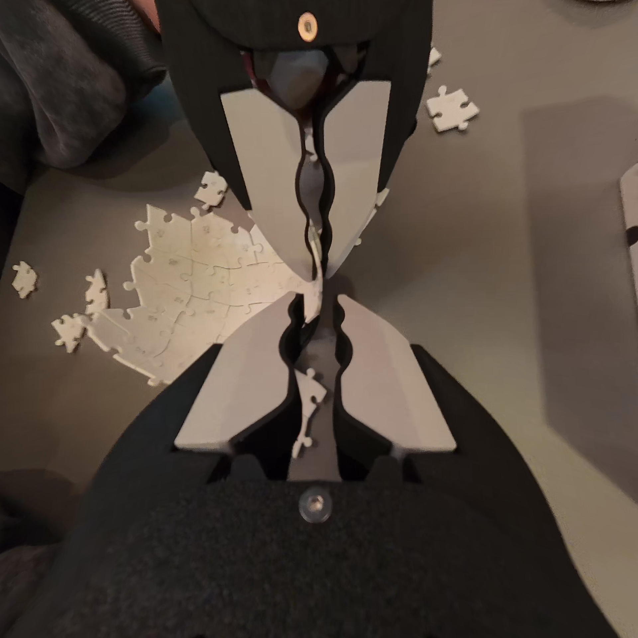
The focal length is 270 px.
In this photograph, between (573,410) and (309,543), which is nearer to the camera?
(309,543)

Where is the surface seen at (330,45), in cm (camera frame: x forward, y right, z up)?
(9.0, 0.4, 9.2)

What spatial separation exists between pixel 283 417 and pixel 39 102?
30.6 cm

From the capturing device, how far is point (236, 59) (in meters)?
0.089

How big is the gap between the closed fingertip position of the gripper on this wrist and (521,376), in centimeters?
12.7

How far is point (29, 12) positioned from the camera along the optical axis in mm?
166

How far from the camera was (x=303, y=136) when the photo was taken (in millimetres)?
105

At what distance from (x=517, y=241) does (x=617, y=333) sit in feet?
0.237

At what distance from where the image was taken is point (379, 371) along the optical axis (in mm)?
83

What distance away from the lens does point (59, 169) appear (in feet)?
0.996

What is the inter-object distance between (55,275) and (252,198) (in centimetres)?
28.7

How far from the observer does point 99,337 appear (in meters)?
0.141

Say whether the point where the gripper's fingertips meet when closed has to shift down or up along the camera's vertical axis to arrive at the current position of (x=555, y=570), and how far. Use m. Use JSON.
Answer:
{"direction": "down", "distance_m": 0.053}

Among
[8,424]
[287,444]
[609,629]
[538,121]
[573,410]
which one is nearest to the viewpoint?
[609,629]

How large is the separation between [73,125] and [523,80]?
349mm

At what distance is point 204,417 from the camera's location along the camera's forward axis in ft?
0.224

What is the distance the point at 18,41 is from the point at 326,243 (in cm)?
24.3

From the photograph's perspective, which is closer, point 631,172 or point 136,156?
point 631,172

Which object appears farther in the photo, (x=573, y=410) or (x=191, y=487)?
(x=573, y=410)

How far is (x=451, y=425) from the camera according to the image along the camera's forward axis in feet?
0.222

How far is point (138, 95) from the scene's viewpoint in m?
0.239

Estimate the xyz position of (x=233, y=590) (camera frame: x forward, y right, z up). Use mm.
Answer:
(40, -13, -40)

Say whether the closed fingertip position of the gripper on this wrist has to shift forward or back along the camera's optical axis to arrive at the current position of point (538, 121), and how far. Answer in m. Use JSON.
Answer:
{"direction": "forward", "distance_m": 0.037}

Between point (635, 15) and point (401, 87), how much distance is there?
0.221 metres

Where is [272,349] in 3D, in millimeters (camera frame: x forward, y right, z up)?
(91, -16, -10)

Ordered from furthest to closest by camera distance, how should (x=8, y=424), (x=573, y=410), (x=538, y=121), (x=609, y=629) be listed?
1. (x=8, y=424)
2. (x=538, y=121)
3. (x=573, y=410)
4. (x=609, y=629)

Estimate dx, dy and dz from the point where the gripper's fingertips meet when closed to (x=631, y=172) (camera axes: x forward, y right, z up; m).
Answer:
(0.008, 0.177, 0.072)
